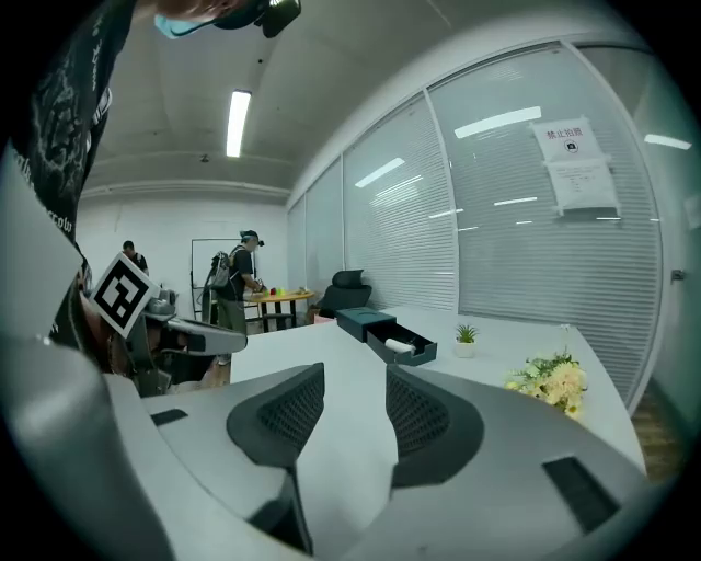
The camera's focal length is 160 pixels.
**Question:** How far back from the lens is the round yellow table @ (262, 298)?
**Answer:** Maybe 175.7 centimetres.

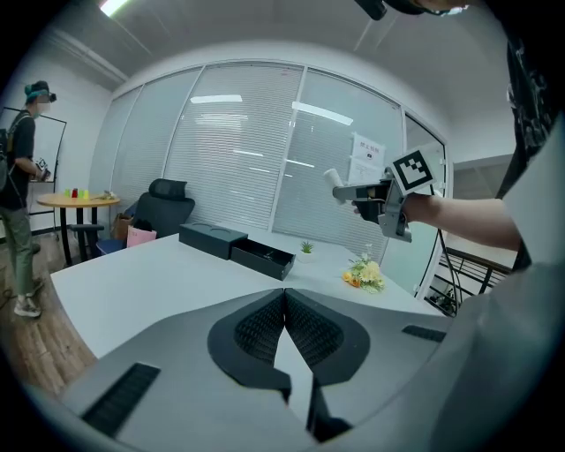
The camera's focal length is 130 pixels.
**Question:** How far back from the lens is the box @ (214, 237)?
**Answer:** Maybe 42.4 centimetres.

